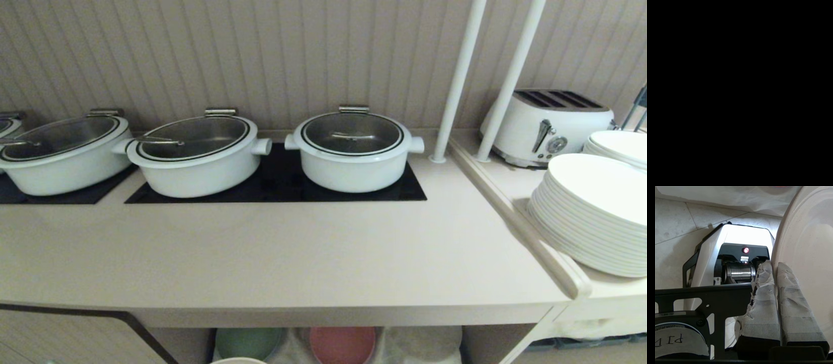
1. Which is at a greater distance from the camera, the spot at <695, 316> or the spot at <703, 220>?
the spot at <703, 220>
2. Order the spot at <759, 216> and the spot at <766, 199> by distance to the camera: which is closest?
the spot at <766, 199>
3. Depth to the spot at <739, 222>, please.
1003 millimeters
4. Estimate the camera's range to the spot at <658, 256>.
911 millimeters
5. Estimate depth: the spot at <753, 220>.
1030 millimeters
